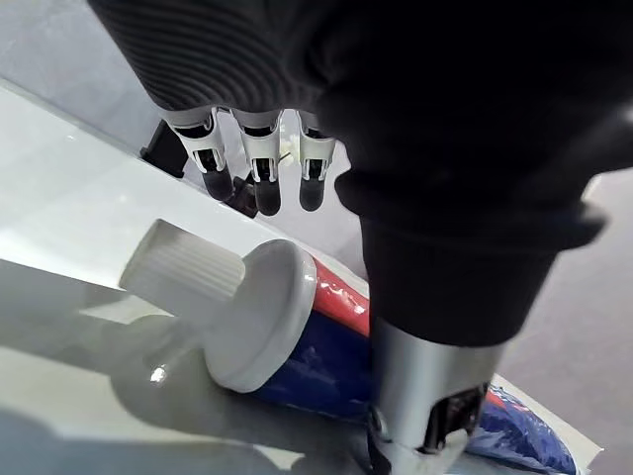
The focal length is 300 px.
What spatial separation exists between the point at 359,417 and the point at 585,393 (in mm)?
1103

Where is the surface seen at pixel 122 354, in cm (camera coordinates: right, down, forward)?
(-7.1, 3.8, 10.6)

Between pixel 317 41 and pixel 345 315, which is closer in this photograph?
pixel 317 41

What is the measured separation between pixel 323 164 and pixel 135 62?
0.272 ft

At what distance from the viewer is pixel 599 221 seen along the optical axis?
74 millimetres

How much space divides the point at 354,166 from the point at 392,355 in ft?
0.151

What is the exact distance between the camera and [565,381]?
884mm

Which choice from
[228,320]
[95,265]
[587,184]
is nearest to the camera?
[587,184]

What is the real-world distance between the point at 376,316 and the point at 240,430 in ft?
0.262

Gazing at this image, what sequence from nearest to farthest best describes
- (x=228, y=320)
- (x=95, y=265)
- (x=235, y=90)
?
(x=235, y=90) → (x=228, y=320) → (x=95, y=265)

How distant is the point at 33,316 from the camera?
2.88 inches

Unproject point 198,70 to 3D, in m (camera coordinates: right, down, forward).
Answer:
(-0.031, -0.044, 0.075)

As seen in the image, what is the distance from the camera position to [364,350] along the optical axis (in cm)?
10.8

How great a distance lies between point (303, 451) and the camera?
0.373ft

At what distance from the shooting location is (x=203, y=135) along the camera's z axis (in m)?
0.134

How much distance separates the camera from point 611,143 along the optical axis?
0.152ft

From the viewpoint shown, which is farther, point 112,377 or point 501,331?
point 112,377

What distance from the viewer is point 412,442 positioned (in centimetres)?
9.3

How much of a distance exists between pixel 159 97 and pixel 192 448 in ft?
0.358

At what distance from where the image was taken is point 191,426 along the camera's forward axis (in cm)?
10.1

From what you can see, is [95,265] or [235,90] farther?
[95,265]

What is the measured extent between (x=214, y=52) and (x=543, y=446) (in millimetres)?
209

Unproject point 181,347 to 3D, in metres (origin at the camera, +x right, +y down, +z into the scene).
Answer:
(-0.065, 0.046, 0.138)
